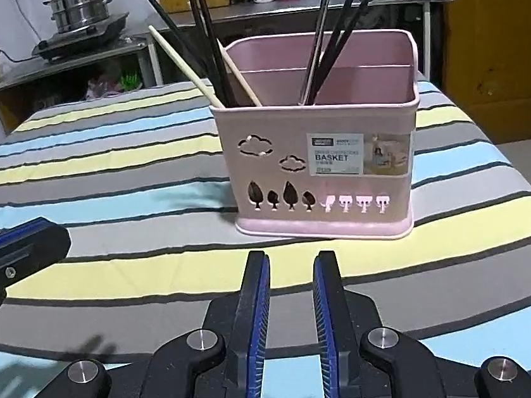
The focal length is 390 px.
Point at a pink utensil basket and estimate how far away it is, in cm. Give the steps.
Pixel: (327, 167)
Edge pixels: (218, 131), (413, 134)
Size in the image = sqrt((413 - 218)**2 + (134 - 131)**2) = 195 px
Actual size ~ 13.6 cm
Distance = focal length * actual size / size in the image = 390 * 13.6 / 195 = 27.2 cm
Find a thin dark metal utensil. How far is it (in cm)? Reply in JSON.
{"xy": [204, 8], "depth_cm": 26.4}
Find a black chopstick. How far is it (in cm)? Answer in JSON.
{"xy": [313, 59], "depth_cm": 26.7}
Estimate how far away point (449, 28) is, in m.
1.403
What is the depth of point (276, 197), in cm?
30.4
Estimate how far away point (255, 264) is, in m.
0.111
